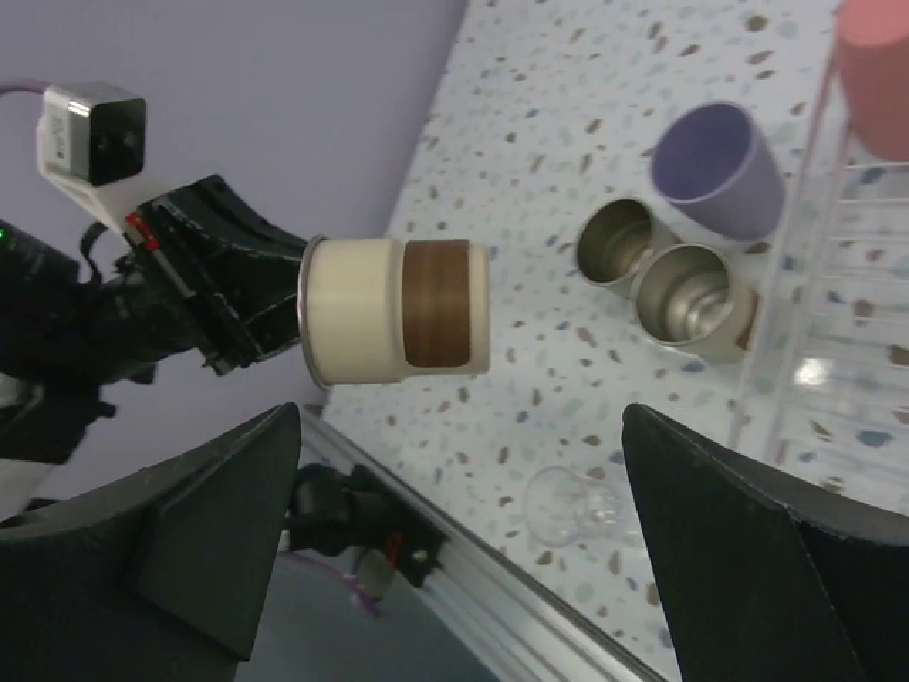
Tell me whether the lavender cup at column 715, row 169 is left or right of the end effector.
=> Right
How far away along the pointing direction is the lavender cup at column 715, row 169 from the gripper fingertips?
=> 12.2 in
